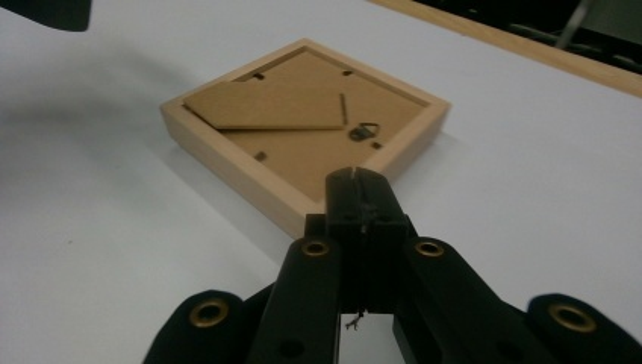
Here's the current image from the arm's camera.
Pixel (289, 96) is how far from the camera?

approximately 19.2 centimeters

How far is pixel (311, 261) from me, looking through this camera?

approximately 6.3 centimeters

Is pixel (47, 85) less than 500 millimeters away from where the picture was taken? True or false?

true

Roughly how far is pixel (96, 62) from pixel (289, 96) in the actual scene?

approximately 18.8 centimeters

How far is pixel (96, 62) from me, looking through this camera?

approximately 26.7 centimeters

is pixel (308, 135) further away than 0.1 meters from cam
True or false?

true

